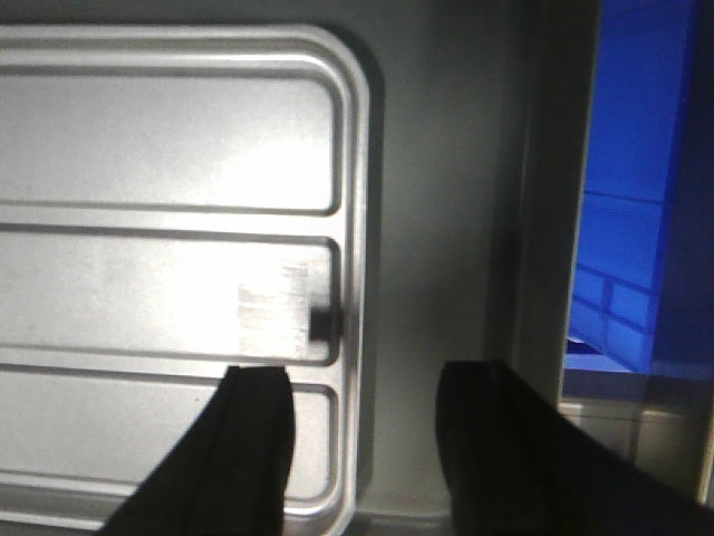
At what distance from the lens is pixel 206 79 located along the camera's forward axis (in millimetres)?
145

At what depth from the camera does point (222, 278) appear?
157 millimetres

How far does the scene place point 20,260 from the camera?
0.537ft

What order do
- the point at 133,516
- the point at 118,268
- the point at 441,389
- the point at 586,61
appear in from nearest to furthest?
1. the point at 133,516
2. the point at 441,389
3. the point at 586,61
4. the point at 118,268

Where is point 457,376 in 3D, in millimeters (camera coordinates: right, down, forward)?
(19, 24, 105)

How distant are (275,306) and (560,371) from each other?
0.086 metres

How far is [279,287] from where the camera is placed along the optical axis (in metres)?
0.156

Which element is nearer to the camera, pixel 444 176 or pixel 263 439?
pixel 263 439

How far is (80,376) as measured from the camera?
170mm

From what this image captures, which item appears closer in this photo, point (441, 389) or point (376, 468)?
point (441, 389)

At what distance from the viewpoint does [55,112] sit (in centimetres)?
15.2

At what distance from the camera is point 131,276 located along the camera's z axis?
0.525 feet

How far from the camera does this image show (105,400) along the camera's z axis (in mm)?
170

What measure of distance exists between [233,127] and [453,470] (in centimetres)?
10.1

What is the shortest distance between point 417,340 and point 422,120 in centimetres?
6.2

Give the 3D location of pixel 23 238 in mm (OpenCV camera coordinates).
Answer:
(-97, -3, 162)

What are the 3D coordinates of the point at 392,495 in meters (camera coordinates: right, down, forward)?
(0.011, 0.075, 0.169)

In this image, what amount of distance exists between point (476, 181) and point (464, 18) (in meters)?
0.041

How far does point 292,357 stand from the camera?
16.0 cm

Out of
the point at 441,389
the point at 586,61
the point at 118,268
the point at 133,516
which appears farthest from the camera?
the point at 118,268

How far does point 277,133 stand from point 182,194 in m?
0.032

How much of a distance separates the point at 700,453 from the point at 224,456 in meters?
0.162
